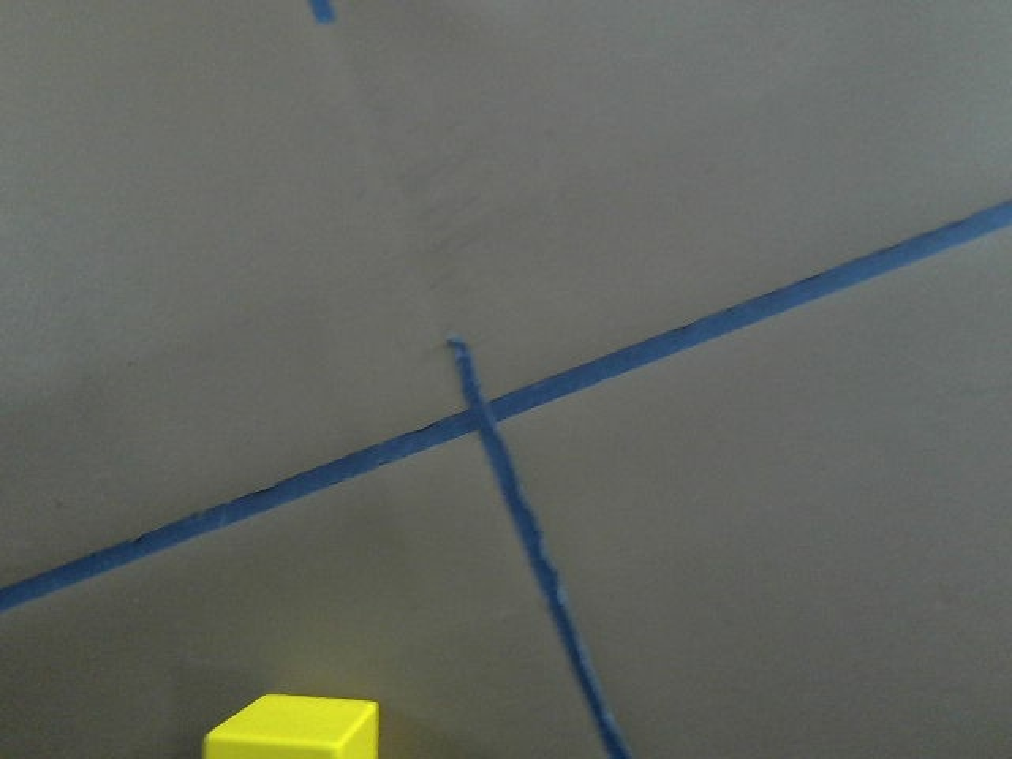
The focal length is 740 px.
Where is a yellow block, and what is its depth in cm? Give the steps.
Pixel: (279, 726)
Edges: (219, 726), (377, 726)
Size in the image = 377 − 219 = 158 px
Physical size ≈ 5.9 cm
Distance = focal length × physical size ÷ size in the image = 740 × 5.9 ÷ 158 = 27.6 cm
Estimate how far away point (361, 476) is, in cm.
31.6
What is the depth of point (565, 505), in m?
0.30
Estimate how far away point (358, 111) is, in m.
0.34
